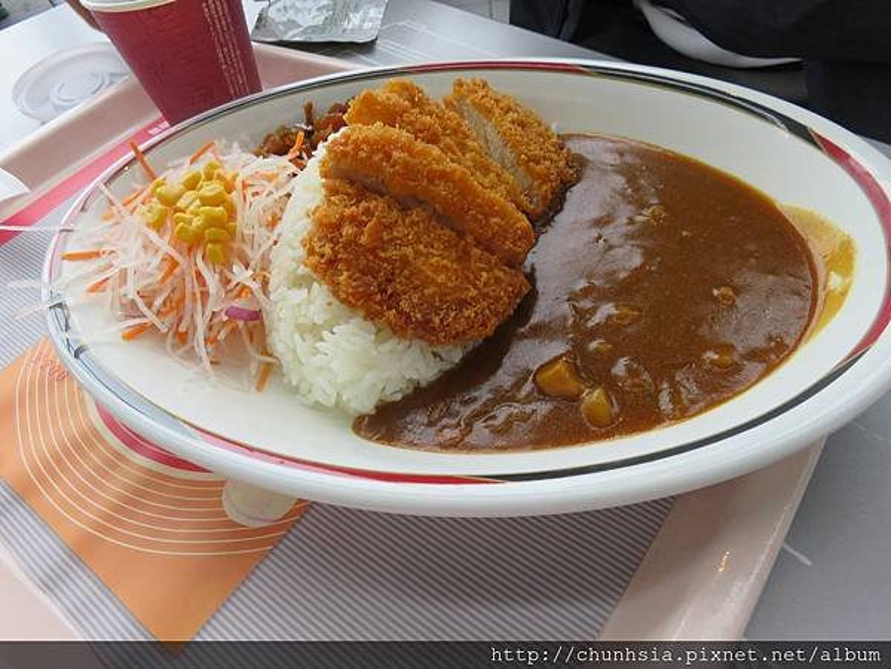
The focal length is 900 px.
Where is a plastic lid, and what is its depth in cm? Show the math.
Location: (67, 81)
Edges: (15, 103), (119, 57)
Size in the image = sqrt((119 - 15)**2 + (103 - 57)**2) = 114 px
Physical size ~ 7.2 cm
Depth = focal length * physical size / size in the image = 900 * 7.2 / 114 = 56.8 cm
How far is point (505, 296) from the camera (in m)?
0.369
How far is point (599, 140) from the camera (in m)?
0.442
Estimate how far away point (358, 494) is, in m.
0.281
